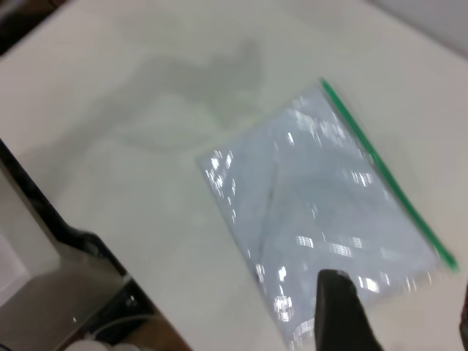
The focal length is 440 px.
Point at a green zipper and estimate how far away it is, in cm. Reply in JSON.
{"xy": [447, 257], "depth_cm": 55.5}
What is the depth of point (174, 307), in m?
0.614
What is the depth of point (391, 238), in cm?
57.9
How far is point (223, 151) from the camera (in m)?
0.681
